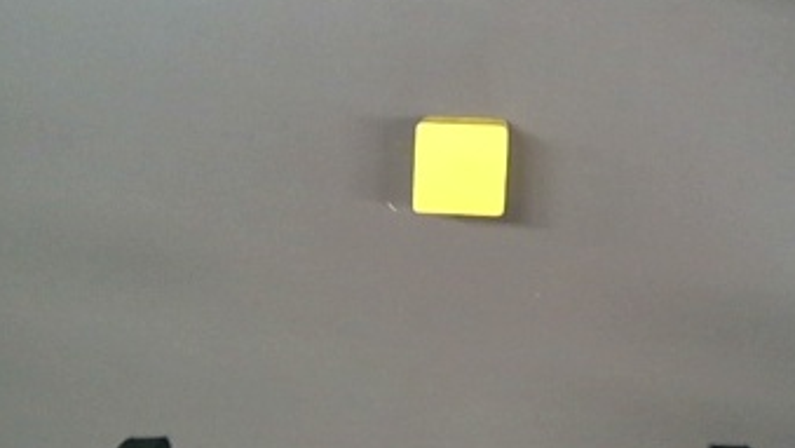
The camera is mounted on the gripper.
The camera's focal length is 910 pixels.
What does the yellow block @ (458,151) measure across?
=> 5.0 cm.
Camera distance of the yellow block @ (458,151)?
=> 49.0 cm.
